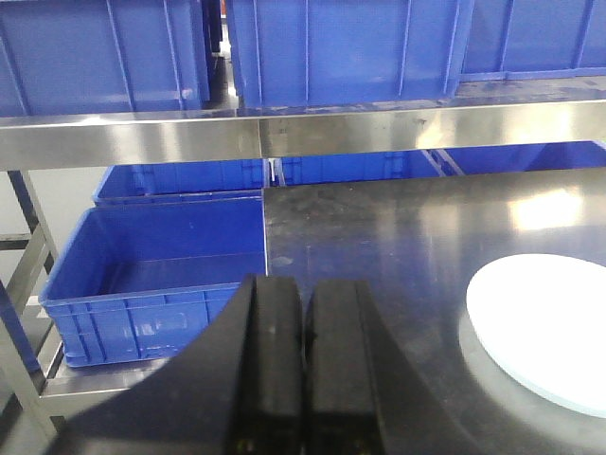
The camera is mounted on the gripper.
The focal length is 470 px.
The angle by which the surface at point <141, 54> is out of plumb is 1°.
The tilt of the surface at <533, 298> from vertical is 89°.
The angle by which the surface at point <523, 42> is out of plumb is 2°.
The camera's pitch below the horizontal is 34°.
